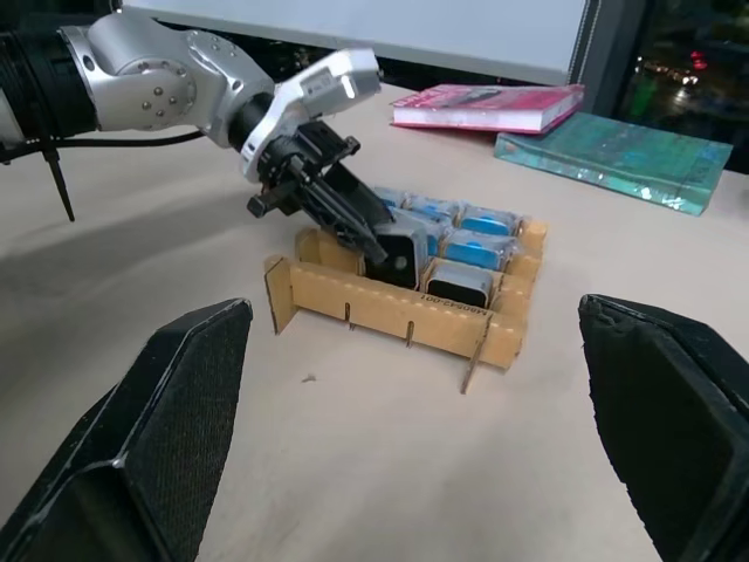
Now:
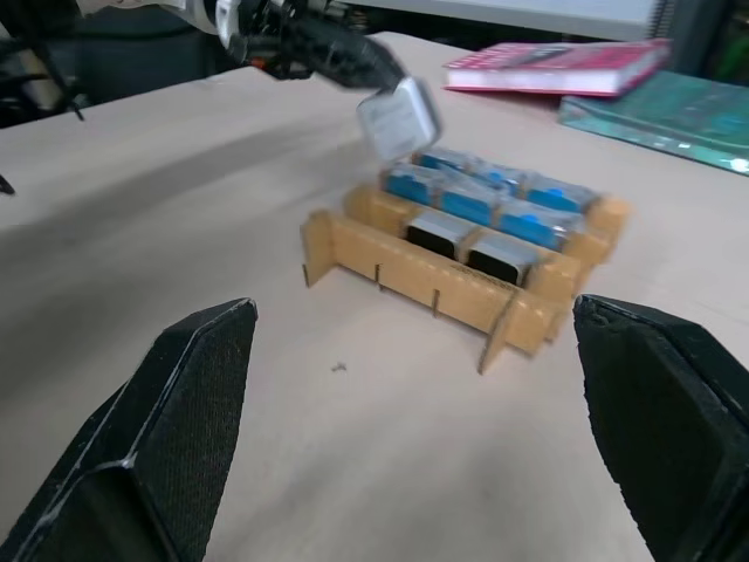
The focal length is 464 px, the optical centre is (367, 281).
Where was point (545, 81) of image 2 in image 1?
[481, 119]
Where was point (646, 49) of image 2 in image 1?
[566, 93]
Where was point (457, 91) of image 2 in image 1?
[402, 127]
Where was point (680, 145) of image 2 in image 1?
[598, 176]
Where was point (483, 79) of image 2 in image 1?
[426, 116]
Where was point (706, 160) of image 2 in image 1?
[619, 189]
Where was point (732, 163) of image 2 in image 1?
[640, 191]
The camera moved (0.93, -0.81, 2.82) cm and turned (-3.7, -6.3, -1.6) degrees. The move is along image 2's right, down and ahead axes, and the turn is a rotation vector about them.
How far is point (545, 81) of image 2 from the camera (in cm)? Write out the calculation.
Match in image 1: (481, 119)
Lens distortion: small
With the camera's turn undone = (481, 119) rotated by (3.7, 6.3, 1.6) degrees = (546, 82)
Shift in x = 546 - 545 = 1 px, too small to triangulate
Depth ≈ 54.3 cm
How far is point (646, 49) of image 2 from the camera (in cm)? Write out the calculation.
Match in image 1: (566, 93)
Lens distortion: small
With the camera's turn undone = (566, 93) rotated by (3.7, 6.3, 1.6) degrees = (643, 52)
Shift in x = 643 - 646 = -3 px, too small to triangulate
Depth ≈ 54.3 cm
